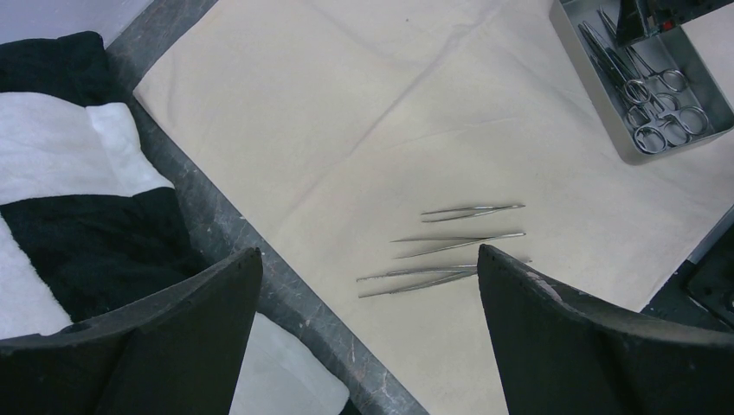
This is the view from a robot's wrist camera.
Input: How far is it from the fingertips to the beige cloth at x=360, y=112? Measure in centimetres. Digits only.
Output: 30.5
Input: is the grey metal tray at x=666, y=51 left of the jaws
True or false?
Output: False.
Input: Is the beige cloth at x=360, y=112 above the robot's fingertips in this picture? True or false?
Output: True.
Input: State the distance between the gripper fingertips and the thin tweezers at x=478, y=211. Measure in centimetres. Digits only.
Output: 25.2
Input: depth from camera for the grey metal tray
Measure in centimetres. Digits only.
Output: 37.6
